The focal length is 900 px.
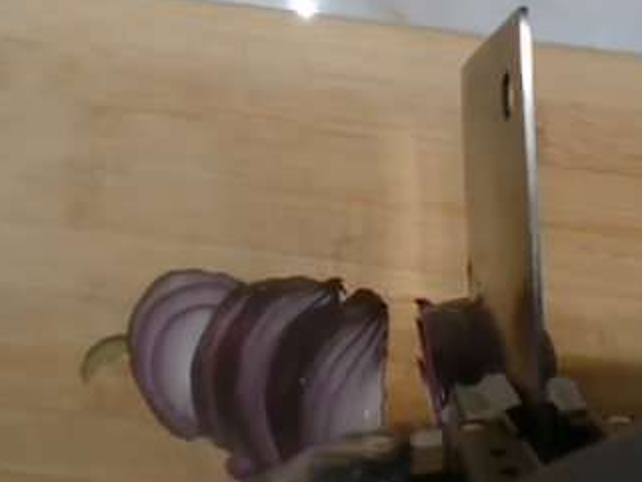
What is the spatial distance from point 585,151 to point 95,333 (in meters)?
0.167

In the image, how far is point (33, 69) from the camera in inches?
11.53

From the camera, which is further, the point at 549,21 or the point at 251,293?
the point at 549,21

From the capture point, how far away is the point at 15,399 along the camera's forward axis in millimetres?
300

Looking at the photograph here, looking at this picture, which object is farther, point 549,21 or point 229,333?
point 549,21

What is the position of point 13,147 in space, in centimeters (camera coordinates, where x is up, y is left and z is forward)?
(3.0, 9.9, 29.5)

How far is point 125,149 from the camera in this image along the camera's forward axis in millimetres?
293

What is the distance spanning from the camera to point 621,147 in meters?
0.282

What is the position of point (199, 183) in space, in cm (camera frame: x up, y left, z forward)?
(1.9, 3.9, 29.2)

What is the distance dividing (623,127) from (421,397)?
0.107 metres

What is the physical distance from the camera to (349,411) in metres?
0.282

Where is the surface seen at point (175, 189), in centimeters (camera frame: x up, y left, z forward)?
(1.7, 4.7, 29.3)

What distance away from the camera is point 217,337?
0.914 ft

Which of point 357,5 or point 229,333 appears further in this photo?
point 357,5

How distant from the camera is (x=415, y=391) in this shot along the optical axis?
0.957 ft

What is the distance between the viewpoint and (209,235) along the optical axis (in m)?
0.293

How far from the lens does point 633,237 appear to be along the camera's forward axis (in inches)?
11.16

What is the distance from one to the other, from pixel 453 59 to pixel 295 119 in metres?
0.054

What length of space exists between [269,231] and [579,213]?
0.099 metres

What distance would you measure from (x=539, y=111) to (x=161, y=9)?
12.5 centimetres

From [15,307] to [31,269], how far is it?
1.3 cm
